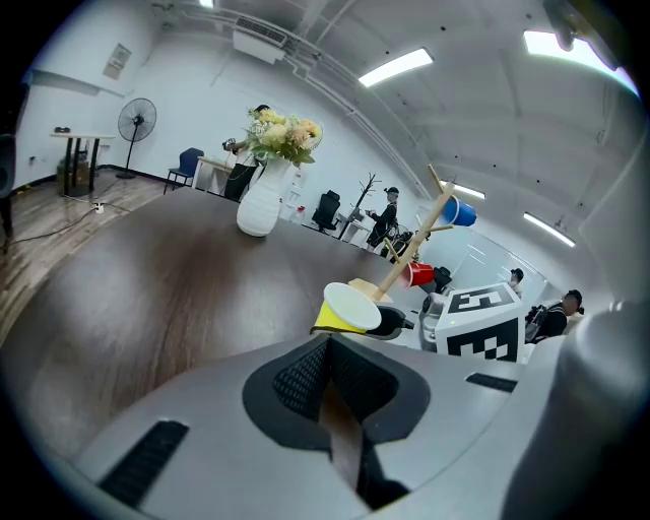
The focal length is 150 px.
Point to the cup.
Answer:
(349, 311)

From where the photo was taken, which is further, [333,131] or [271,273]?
[333,131]

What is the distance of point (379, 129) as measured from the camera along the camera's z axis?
2.790 metres

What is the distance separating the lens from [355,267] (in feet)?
1.706

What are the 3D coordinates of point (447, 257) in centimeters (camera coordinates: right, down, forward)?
(333.8, -3.0, 355.4)

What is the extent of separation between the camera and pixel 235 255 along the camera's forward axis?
24.7 cm

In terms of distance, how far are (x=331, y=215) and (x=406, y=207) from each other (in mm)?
2841

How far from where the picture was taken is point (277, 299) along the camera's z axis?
0.697 feet

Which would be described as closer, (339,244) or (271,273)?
(271,273)

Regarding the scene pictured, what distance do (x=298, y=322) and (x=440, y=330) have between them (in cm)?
16.1

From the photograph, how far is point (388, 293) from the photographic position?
0.464 metres

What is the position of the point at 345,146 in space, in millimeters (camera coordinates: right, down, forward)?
(451, -2454, 2915)

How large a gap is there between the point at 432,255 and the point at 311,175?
3.859 m

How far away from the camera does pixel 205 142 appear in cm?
187.0

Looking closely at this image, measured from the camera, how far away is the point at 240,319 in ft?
0.499

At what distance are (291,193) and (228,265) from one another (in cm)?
303.0

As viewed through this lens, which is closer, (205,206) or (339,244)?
(205,206)

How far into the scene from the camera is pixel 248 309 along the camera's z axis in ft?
0.558
